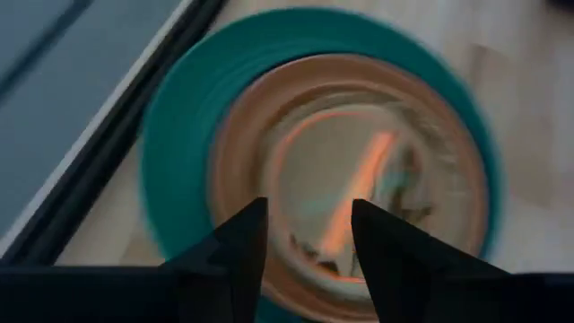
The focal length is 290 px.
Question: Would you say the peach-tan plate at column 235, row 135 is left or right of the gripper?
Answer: left

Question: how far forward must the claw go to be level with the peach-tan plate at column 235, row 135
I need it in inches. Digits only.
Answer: 2.8

